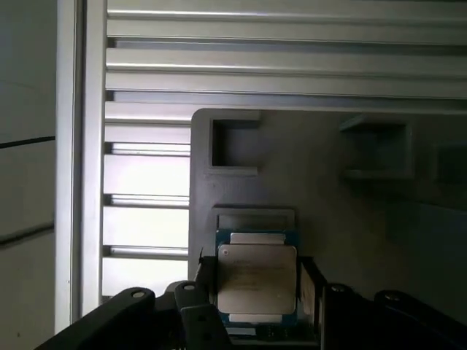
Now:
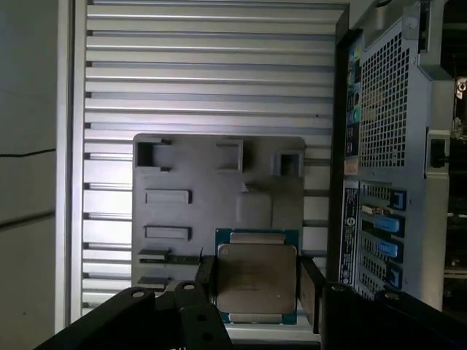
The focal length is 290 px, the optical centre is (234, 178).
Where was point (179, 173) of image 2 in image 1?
[272, 178]
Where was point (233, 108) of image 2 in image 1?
[361, 66]
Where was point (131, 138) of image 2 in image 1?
[187, 118]
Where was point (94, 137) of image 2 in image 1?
[121, 116]
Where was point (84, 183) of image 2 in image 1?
[103, 194]
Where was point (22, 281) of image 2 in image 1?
[16, 296]
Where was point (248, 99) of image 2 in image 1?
[388, 51]
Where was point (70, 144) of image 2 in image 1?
[80, 128]
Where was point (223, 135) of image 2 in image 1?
[346, 113]
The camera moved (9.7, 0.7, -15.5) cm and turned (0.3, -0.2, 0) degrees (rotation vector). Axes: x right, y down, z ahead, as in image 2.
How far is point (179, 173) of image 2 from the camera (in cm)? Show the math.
Match in image 1: (272, 178)
Lens distortion: small
With the camera's turn undone = (272, 178) rotated by (-0.3, 0.2, 0) degrees = (273, 180)
Shift in x = 273 − 179 = 94 px
Pixels from centre = 273 − 234 = 39 px
Depth = (focal length × move right − pixels from centre × move ahead) ÷ shift = (290 × 9.7 − 39 × (-15.5)) ÷ 94 = (2813 − (-604.5)) ÷ 94 = 3417.5 ÷ 94 = 36.4 cm
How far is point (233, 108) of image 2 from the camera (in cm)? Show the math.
Match in image 1: (361, 66)
Lens distortion: small
With the camera's turn undone = (361, 66) rotated by (-0.3, 0.2, 0) degrees = (362, 68)
Shift in x = 362 − 233 = 129 px
Pixels from centre = 362 − 234 = 128 px
Depth = (focal length × move right − pixels from centre × move ahead) ÷ shift = (290 × 9.7 − 128 × (-15.5)) ÷ 129 = (2813 − (-1984)) ÷ 129 = 4797 ÷ 129 = 37.2 cm
